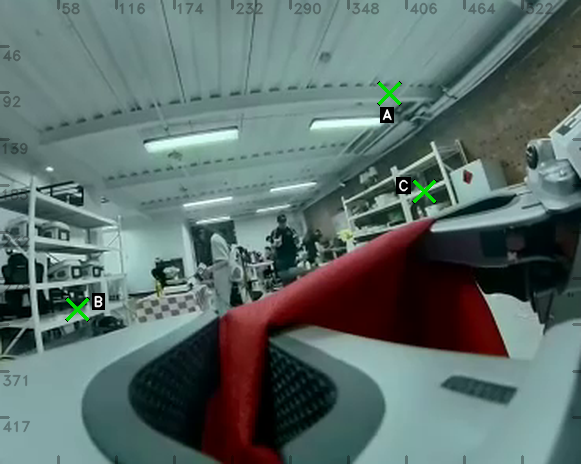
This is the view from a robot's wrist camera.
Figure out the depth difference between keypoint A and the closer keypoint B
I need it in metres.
Keypoint A is 0.68 m farther back.
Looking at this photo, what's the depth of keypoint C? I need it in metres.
That's 3.71 m.
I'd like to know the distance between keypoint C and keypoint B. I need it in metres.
Just about 5.44 m.
